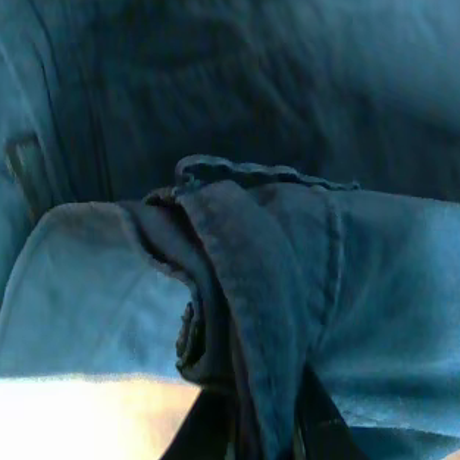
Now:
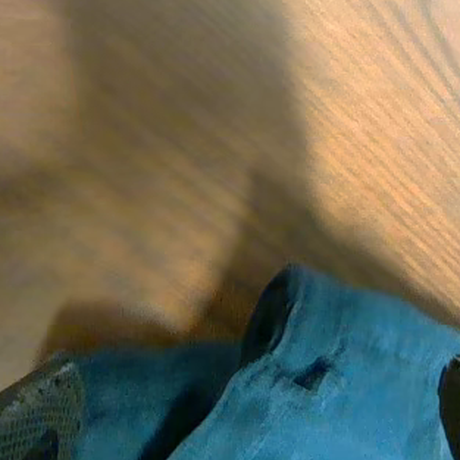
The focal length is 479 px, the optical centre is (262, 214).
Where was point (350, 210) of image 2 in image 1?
out of view
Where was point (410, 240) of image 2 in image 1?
out of view
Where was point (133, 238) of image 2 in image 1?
out of view
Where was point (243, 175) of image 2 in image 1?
out of view
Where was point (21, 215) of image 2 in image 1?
out of view
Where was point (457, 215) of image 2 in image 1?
out of view
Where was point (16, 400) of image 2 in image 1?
on the gripper
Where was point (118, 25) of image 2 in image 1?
out of view
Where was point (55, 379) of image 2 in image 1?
on the gripper
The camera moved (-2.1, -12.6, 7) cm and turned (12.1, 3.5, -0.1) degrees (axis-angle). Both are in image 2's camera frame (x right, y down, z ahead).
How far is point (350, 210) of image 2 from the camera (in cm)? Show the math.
Match in image 1: out of view, so can't triangulate
Estimated depth ≈ 23.8 cm
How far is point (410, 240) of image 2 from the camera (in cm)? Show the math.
Match in image 1: out of view, so can't triangulate
Estimated depth ≈ 26.1 cm
